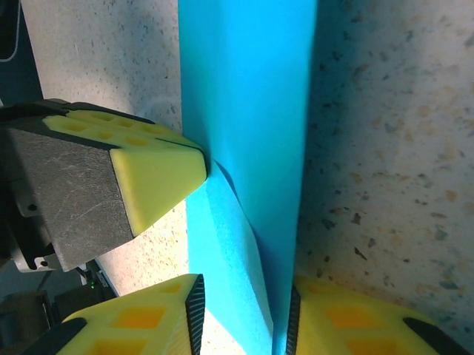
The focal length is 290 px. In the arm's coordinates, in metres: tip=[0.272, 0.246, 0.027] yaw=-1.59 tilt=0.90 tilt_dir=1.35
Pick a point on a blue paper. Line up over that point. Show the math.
Blue paper: pixel (246, 49)
Spot straight below the gripper: (272, 271)
Gap right in the picture ≈ -0.014 m
Gap up in the picture ≈ 0.073 m
Picture right, in the arm's axes = (cos(yaw), sin(yaw)) = (cos(-1.59), sin(-1.59)) = (-0.019, -1.000)
Picture up, in the arm's axes = (-sin(yaw), cos(yaw)) = (1.000, -0.019)
Move = gap right · picture right + gap up · picture up = -0.014 · (-0.019, -1.000) + 0.073 · (1.000, -0.019) = (0.073, 0.013) m
Goal = tip + move = (0.272, 0.246) + (0.073, 0.013) = (0.345, 0.259) m
Distance to move = √(0.073² + 0.013²) = 0.074 m
Already lined up (within 0.02 m)? 0.074 ≥ 0.02, so no
